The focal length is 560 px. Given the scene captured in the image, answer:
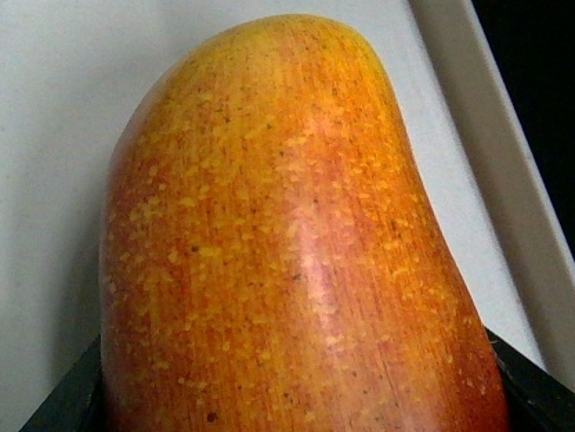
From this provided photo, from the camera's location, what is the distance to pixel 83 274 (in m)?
0.113

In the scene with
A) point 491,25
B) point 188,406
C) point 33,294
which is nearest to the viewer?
point 188,406

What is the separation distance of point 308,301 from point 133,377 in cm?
2.3

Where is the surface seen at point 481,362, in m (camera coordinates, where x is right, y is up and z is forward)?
(0.025, -0.019, 0.074)

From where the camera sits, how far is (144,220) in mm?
70

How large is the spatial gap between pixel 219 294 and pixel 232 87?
0.092ft

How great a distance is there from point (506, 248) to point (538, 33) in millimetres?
53

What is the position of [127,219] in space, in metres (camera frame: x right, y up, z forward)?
(-0.021, 0.000, 0.072)

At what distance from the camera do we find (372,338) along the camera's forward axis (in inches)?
2.58

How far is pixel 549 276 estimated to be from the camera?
0.120 meters

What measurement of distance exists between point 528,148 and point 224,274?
0.085 meters

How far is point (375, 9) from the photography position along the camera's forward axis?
131 mm

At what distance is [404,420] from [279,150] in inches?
1.38

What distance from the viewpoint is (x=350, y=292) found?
66 mm

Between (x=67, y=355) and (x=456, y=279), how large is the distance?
0.077 meters

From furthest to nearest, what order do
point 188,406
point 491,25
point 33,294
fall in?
point 491,25, point 33,294, point 188,406

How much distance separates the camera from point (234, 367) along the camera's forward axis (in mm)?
62

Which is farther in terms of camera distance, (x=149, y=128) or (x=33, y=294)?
(x=33, y=294)

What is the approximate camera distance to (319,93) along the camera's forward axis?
0.249 feet

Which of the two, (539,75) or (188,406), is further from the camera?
(539,75)

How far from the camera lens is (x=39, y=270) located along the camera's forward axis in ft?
0.368

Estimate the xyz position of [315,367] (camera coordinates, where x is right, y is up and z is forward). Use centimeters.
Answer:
(0.3, -1.7, 6.3)
